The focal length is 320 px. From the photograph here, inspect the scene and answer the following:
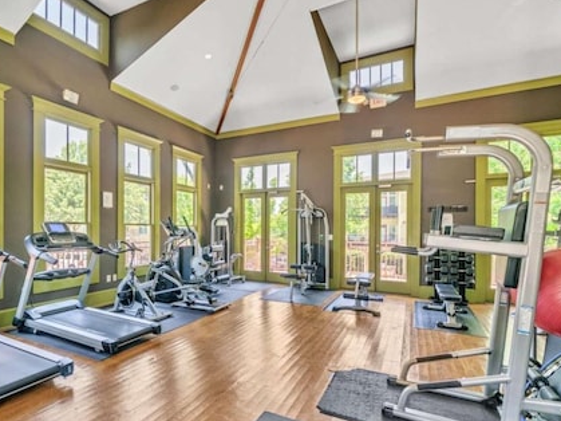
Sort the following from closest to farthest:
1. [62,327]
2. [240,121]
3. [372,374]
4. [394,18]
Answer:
[372,374], [62,327], [394,18], [240,121]

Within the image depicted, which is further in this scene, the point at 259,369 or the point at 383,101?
the point at 383,101

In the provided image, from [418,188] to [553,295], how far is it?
4.59 metres

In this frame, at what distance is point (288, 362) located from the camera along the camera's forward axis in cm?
323

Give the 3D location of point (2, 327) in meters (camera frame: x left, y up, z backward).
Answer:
(3.60, -1.52, -3.90)

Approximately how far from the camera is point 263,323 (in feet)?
14.7

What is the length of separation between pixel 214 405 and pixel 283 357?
1076 millimetres

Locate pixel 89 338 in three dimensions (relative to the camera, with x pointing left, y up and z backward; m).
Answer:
(2.09, -1.39, -3.35)

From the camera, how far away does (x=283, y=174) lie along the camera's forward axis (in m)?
7.74

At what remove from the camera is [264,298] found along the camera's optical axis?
19.8ft

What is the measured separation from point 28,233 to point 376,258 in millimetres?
6074

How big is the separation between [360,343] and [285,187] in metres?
4.48

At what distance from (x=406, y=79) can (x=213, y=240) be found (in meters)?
5.39

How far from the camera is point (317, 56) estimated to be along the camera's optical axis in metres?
6.27

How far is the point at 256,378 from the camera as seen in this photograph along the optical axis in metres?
2.86

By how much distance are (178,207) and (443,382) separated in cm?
615

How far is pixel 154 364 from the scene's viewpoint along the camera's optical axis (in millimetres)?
3074

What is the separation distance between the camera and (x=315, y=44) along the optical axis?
6049 mm

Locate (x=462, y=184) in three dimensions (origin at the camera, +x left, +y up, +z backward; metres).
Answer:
(-3.28, 0.46, -6.19)

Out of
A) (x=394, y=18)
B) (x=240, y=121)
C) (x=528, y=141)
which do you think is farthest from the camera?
(x=240, y=121)

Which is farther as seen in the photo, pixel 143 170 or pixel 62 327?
pixel 143 170

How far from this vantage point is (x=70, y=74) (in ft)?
16.0

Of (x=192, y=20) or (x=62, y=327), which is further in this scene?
(x=192, y=20)
